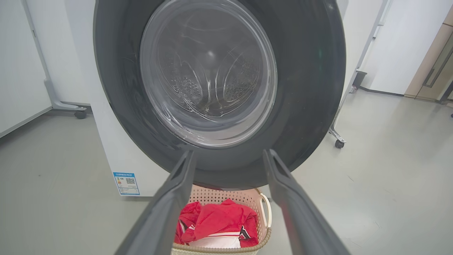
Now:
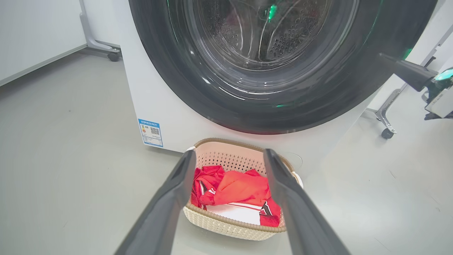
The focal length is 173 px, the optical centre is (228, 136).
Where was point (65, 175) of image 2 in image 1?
[41, 241]
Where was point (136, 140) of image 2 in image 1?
[112, 193]
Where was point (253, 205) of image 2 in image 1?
[232, 232]
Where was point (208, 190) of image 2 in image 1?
[189, 227]
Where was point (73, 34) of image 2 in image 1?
[38, 99]
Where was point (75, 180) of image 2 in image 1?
[53, 245]
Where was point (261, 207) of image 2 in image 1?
[239, 232]
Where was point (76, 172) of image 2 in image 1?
[53, 236]
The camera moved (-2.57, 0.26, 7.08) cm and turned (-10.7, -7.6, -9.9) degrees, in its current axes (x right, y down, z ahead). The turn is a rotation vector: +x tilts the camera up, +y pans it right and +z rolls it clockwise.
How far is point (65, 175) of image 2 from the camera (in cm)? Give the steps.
In image 1: (41, 241)
Lens distortion: too large to triangulate
Depth ~ 42.1 cm
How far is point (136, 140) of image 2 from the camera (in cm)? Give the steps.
In image 1: (112, 193)
Lens distortion: small
Without the rotation = (112, 193) rotated by (10.7, 7.6, 9.9) degrees = (141, 140)
Shift in x = 141 - 136 = 5 px, too small to triangulate
Depth ~ 56.3 cm
